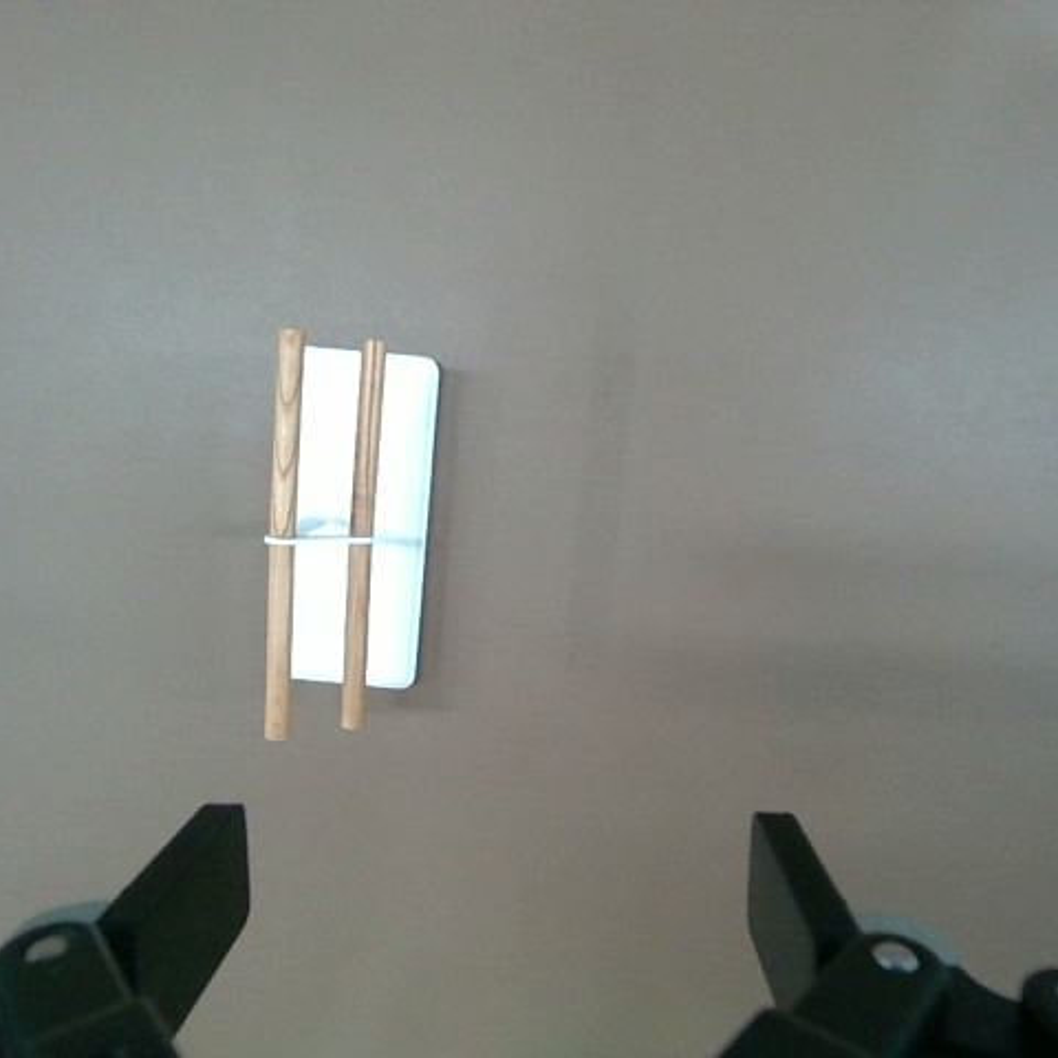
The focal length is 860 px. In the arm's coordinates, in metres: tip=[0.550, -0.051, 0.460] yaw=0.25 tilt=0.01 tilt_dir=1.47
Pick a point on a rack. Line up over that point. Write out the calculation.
Rack: at (362, 530)
Spot straight below the gripper: (538, 574)
Error right in the image: about -0.105 m
Error up in the image: about 0.042 m
Image right, in the arm's axes = (cos(yaw), sin(yaw)) = (cos(0.25), sin(0.25)) = (0.969, 0.247)
Image up, in the arm's axes = (-sin(yaw), cos(yaw)) = (-0.247, 0.969)
Move = error right * image right + error up * image up = -0.105 * (0.969, 0.247) + 0.042 * (-0.247, 0.969) = (-0.112, 0.015) m
Target = tip + move = (0.550, -0.051) + (-0.112, 0.015) = (0.438, -0.036) m
Length of the move = sqrt((-0.112)^2 + 0.015^2) = 0.113 m
Lined up already (within 0.02 m)? 0.113 >= 0.02, so no
